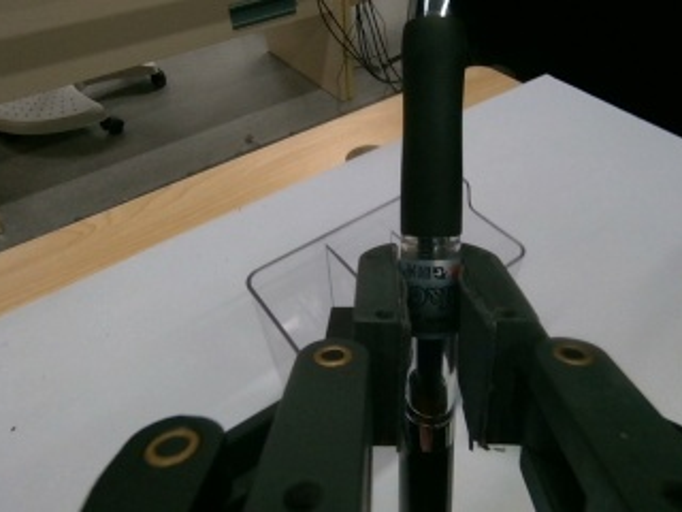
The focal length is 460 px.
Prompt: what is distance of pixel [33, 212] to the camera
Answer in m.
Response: around 1.38 m

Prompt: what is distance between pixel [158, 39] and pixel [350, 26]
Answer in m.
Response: around 0.61 m

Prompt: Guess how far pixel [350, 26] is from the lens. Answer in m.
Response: around 1.54 m

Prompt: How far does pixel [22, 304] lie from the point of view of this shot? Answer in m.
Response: around 0.37 m

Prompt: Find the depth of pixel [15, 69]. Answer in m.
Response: around 1.16 m

